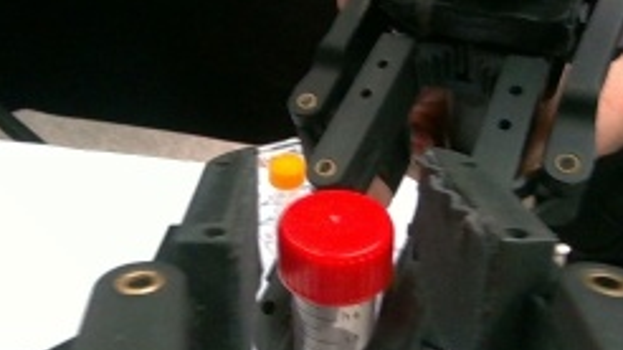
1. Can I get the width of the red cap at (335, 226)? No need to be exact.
about 2 centimetres
